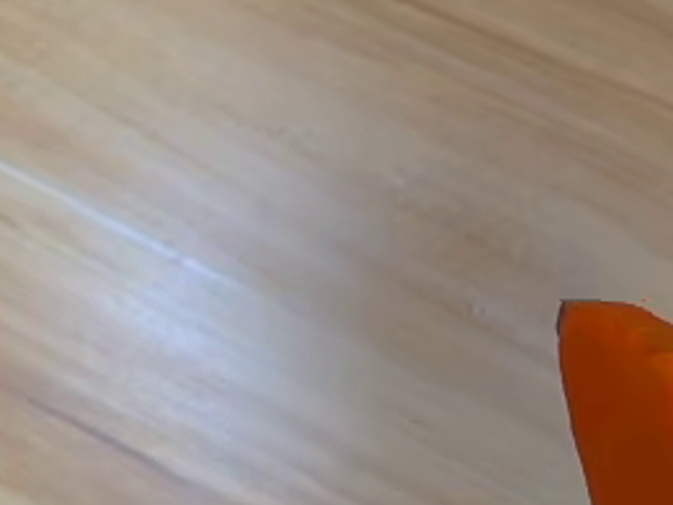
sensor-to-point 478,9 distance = 297 mm.
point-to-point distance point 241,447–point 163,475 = 26 mm.
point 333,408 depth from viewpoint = 304 mm.
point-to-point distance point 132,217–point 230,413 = 66 mm.
